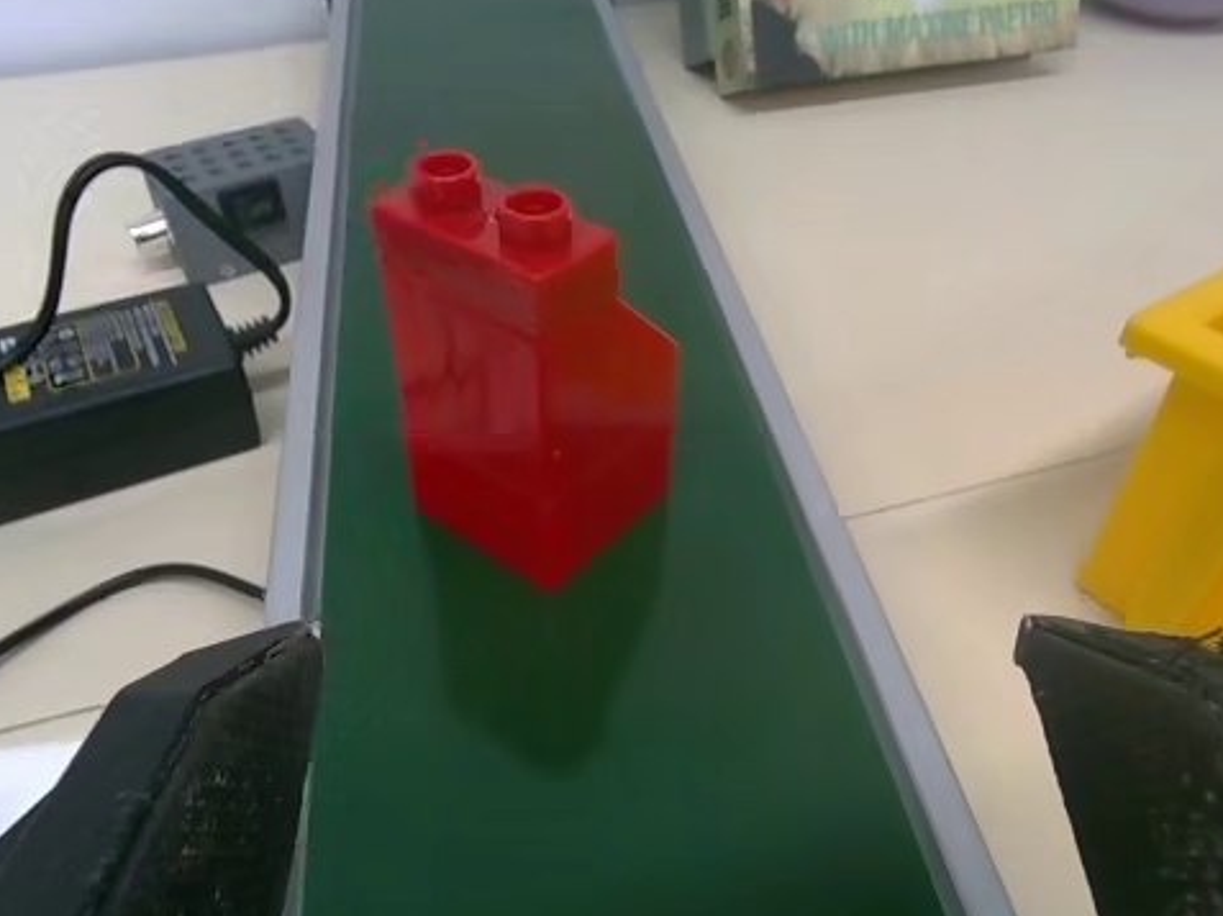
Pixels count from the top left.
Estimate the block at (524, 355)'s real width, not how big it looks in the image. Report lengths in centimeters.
4.5
